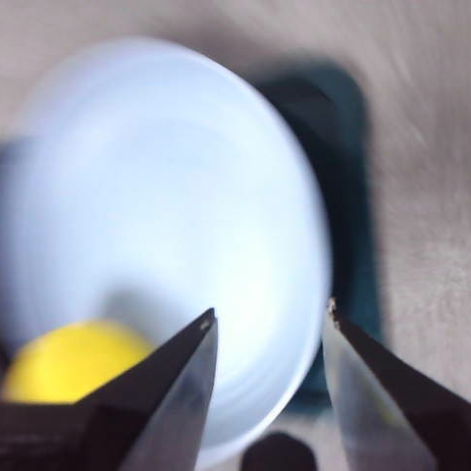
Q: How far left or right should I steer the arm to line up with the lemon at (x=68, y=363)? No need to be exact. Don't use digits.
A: Left: nine centimetres.
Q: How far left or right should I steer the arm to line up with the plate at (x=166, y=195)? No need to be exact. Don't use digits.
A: Left: six centimetres.
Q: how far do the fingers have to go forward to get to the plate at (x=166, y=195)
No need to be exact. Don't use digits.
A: Twelve centimetres.
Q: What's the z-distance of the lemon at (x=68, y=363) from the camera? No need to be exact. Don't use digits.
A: Twenty centimetres.
